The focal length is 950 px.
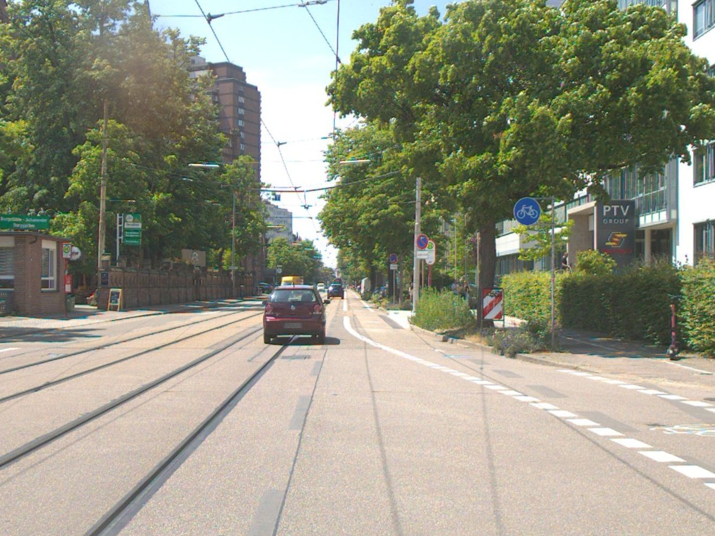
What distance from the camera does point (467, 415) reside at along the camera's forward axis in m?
11.2

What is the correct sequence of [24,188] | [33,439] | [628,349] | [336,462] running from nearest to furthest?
1. [336,462]
2. [33,439]
3. [628,349]
4. [24,188]

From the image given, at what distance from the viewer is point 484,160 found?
21.8m

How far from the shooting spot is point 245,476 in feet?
24.6

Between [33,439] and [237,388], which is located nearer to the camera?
[33,439]

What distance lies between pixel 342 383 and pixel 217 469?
23.1 ft

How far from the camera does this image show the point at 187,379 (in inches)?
623

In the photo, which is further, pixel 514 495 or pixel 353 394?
pixel 353 394

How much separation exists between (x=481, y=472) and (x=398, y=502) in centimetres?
135

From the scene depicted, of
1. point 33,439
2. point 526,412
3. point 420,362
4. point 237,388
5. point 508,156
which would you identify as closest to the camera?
point 33,439

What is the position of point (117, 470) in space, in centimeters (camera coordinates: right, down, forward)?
(-202, 162, 791)

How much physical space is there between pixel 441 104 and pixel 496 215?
14.5 ft

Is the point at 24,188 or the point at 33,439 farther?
the point at 24,188

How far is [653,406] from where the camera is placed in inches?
477

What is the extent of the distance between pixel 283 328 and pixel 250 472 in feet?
52.4

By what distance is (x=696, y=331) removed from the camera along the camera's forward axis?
65.5ft

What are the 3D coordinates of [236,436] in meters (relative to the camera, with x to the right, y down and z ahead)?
(-1.23, 1.63, 9.56)

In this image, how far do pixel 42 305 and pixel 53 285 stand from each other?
2834 mm

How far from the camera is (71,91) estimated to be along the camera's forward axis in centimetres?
6012

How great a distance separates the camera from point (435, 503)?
663 cm

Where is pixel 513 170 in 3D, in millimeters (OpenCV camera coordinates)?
(3467, -2065, 21313)

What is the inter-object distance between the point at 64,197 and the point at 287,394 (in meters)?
52.6

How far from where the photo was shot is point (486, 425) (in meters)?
10.3
